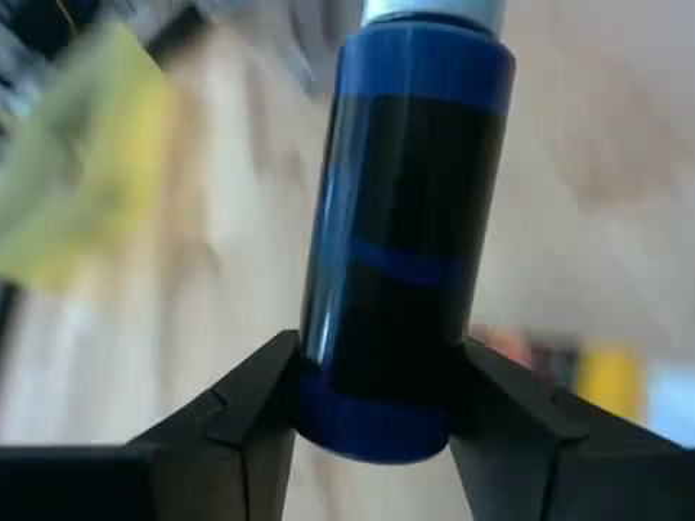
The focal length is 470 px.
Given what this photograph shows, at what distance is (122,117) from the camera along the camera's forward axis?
43.8cm

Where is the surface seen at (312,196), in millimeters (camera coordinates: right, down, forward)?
(-23, -42, 304)

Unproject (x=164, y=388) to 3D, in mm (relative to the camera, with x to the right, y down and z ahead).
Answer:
(-118, 83, 295)

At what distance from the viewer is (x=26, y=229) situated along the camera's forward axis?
0.38 meters

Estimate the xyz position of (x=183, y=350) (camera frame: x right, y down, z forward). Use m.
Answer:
(-0.108, 0.059, 0.302)

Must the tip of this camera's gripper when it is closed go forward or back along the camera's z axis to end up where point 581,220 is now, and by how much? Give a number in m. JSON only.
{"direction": "forward", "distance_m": 0.096}

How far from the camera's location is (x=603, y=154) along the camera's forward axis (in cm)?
21.4

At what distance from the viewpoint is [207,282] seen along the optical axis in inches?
12.63

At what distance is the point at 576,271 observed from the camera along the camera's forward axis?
19.7 centimetres

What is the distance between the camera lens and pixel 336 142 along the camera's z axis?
0.09 m

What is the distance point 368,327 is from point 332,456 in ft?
0.51

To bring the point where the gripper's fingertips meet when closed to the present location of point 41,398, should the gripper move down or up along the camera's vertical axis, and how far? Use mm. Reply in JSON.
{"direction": "down", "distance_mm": 93}

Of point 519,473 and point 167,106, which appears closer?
point 519,473

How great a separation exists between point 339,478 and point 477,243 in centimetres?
16.0

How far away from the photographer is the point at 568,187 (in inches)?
8.48

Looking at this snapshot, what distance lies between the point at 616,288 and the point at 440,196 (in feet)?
0.46

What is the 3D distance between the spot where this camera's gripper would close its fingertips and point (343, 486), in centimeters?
12.5

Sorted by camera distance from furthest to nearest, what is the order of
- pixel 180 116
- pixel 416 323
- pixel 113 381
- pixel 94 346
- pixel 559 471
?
1. pixel 180 116
2. pixel 94 346
3. pixel 113 381
4. pixel 416 323
5. pixel 559 471

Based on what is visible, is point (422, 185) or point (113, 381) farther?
point (113, 381)

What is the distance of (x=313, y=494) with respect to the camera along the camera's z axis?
21.1 cm

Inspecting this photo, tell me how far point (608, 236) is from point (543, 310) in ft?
0.13

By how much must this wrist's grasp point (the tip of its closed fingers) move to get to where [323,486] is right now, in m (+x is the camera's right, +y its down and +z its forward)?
(-0.016, 0.083, 0.101)

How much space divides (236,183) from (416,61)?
298mm

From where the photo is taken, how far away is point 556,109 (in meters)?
0.24

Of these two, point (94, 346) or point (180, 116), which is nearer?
point (94, 346)

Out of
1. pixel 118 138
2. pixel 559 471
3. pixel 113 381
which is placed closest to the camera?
pixel 559 471

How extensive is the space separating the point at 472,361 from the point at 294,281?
0.652 ft
